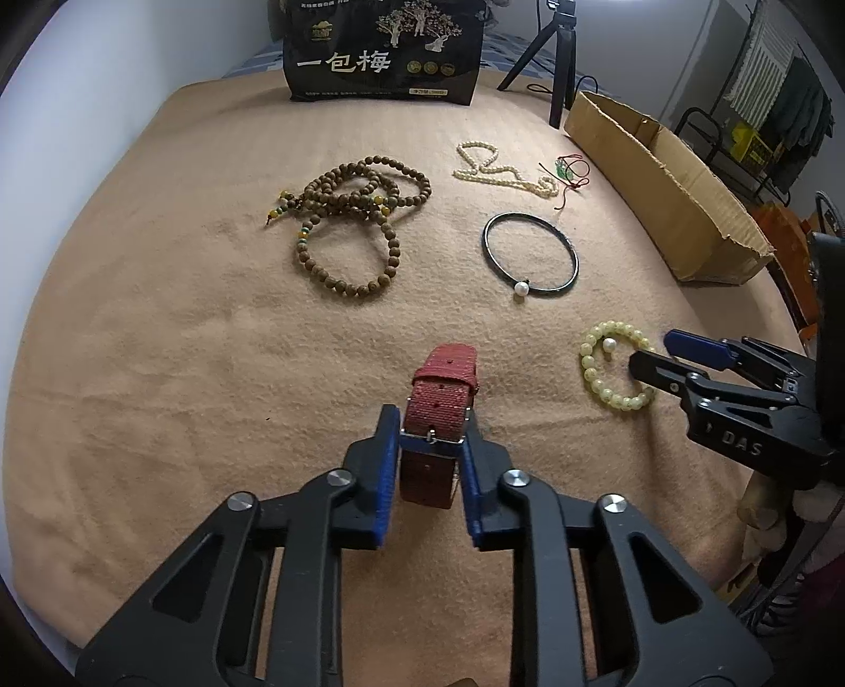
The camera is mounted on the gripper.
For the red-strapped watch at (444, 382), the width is 1.9 centimetres.
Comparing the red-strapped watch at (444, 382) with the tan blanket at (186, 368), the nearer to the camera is the red-strapped watch.
